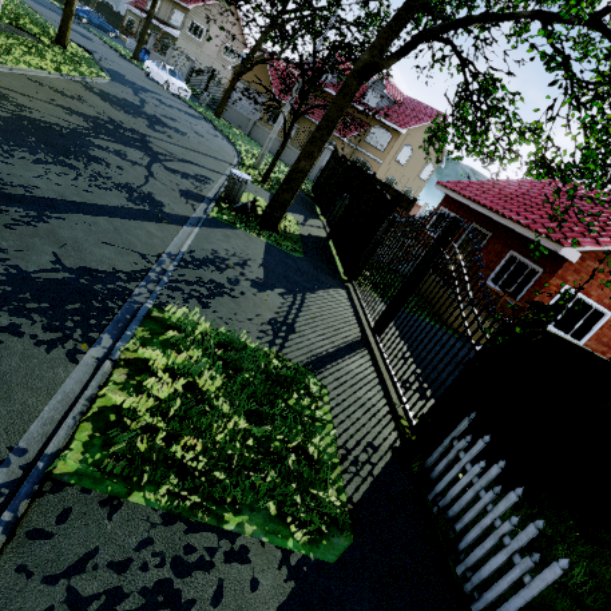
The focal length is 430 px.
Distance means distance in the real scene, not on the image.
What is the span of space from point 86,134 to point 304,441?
33.3 ft

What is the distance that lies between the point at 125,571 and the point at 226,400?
2.17 metres

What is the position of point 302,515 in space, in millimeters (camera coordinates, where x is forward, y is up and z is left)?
(4098, -1993, 33)

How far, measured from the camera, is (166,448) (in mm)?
3924

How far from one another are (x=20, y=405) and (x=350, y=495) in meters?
3.35

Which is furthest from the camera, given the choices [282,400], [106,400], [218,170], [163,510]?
[218,170]

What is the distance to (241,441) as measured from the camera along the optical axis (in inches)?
174

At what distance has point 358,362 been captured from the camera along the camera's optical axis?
7.77m

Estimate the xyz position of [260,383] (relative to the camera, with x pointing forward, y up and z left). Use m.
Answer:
(5.51, -1.00, 0.59)

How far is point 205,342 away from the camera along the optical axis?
5603mm

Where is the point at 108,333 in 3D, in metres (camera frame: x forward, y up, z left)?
(4.99, -0.33, 2.32)

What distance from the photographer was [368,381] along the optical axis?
7.33m

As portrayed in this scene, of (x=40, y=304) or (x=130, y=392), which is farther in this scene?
(x=40, y=304)

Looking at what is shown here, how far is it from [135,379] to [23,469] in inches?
58.7

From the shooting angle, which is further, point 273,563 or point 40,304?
point 40,304

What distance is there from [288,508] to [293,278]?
6.25m

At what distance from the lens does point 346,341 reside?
27.2 feet

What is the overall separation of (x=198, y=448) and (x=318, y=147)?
9325mm

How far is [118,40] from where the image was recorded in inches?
1685

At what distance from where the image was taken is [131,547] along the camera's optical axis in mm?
3090

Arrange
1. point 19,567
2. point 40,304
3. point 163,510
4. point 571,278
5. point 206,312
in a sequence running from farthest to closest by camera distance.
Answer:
1. point 571,278
2. point 206,312
3. point 40,304
4. point 163,510
5. point 19,567

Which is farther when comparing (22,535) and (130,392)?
(130,392)

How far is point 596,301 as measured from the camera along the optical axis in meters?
13.4
